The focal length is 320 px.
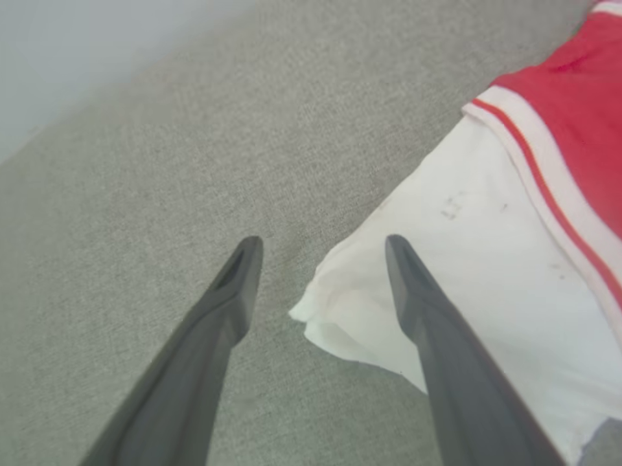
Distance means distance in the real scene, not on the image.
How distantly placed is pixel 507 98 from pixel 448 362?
0.12m

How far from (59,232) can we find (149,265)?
0.274 ft

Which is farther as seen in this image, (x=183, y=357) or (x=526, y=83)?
(x=526, y=83)

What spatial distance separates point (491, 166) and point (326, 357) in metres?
0.11

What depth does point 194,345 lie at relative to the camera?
7.1 centimetres

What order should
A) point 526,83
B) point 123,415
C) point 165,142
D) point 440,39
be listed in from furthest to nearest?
point 165,142 → point 440,39 → point 526,83 → point 123,415

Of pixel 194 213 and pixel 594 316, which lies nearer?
pixel 594 316

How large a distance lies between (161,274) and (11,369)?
121 millimetres

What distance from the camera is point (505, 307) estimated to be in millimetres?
115

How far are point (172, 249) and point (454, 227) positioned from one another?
5.77 inches

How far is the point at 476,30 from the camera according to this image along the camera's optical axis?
0.16m

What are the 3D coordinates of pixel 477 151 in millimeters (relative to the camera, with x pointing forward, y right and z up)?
(135, 74, 36)

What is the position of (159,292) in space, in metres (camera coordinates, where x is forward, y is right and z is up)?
(0.177, -0.081, -0.032)

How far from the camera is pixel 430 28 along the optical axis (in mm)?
171

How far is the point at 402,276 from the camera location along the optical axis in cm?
8.6

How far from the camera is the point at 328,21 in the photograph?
0.20 meters

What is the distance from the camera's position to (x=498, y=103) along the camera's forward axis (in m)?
0.14

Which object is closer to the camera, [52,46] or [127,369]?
[127,369]

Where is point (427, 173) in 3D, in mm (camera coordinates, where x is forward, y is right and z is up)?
(143, 54, 27)

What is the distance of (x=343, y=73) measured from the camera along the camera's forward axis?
0.18 meters

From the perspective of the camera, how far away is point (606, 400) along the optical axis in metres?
0.10

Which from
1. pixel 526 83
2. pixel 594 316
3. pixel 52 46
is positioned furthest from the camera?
pixel 52 46

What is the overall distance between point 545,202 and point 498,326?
5.3 centimetres
